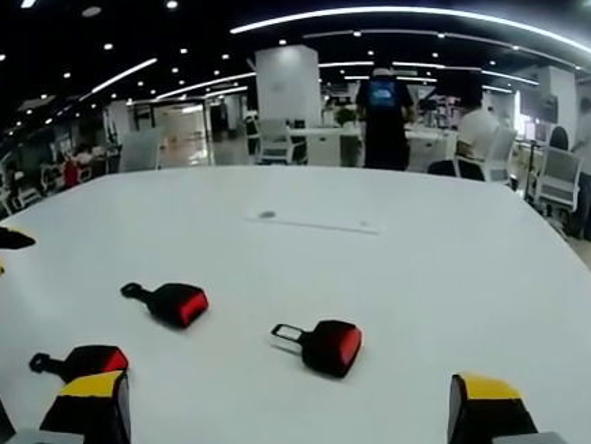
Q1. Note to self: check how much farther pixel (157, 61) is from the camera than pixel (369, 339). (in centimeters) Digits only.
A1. 500.5

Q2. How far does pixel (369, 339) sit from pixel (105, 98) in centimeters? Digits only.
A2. 789.3

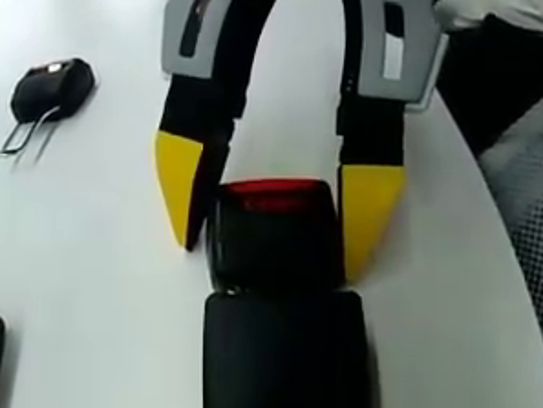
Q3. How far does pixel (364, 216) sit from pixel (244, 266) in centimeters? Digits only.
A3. 4.8

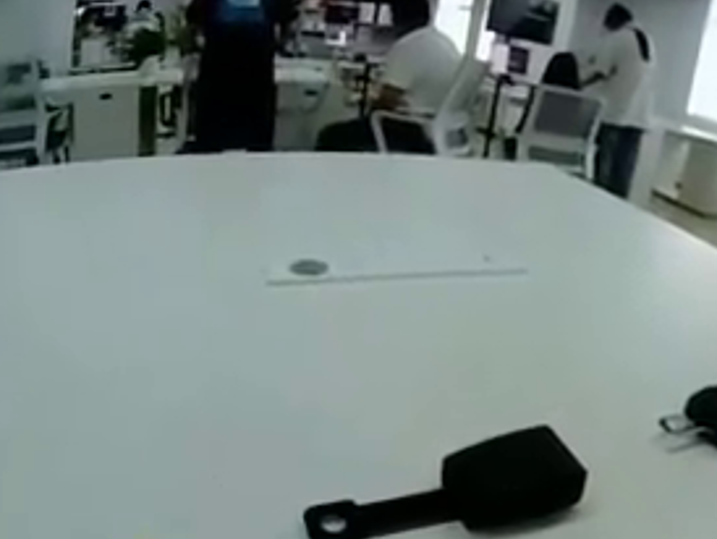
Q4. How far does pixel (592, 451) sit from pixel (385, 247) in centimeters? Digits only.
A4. 38.6

